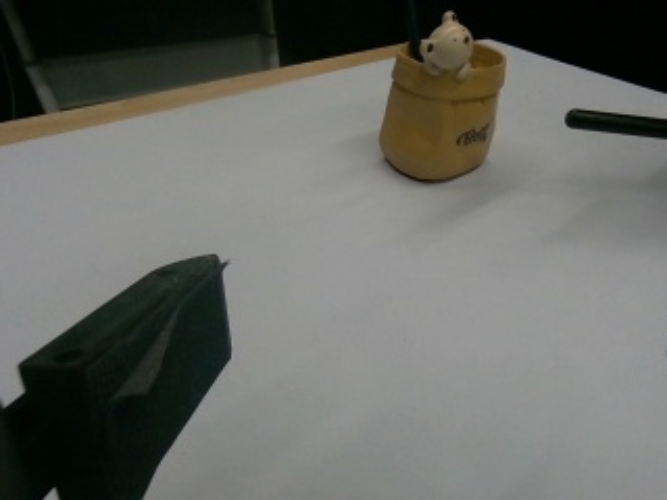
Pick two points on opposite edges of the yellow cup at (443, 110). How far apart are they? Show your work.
Actual span ≈ 7.5 cm
Edges: (388, 101), (494, 120)
Apparent span = √((494 − 388)² + (120 − 101)²) = 108 px
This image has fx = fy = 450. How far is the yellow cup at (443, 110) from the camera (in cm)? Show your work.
Distance from the camera = focal length × actual span / apparent span = 450 × 7.5 / 108 = 31.2 cm
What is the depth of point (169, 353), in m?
0.07
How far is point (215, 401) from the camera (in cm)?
17.7
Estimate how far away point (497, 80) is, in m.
0.30
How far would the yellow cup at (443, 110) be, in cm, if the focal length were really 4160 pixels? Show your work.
Distance from the camera = focal length × actual span / apparent span = 4160 × 7.5 / 108 = 288.9 cm
